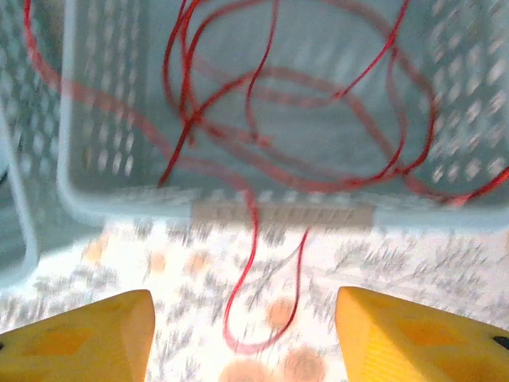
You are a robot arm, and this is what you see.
Query: From the tips of the fingers, how far forward along the approach axis is the light blue basket near (120, 18)?
Result: 153 mm
Query: In the gripper's frame of reference, is the light blue basket near (120, 18) up or down from the jaws' axis, and how much?
Result: up by 76 mm
Query: Which side would I find the light blue basket near (120, 18) on relative to my fingers, left or right?
Result: left
